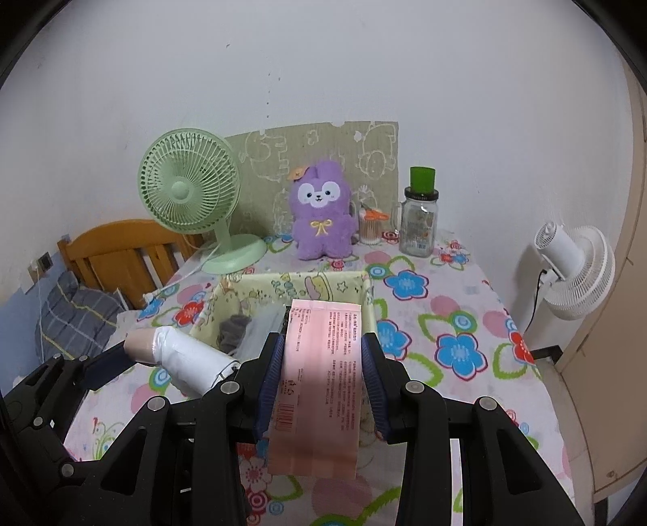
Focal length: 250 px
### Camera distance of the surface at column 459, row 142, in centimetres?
48.0cm

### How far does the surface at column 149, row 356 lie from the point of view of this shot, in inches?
4.8in

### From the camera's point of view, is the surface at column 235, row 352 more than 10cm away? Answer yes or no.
yes

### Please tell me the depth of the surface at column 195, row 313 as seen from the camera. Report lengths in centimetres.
42.2cm

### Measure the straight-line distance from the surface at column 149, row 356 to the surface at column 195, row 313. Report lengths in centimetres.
32.7cm

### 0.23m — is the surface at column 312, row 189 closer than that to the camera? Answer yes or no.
no

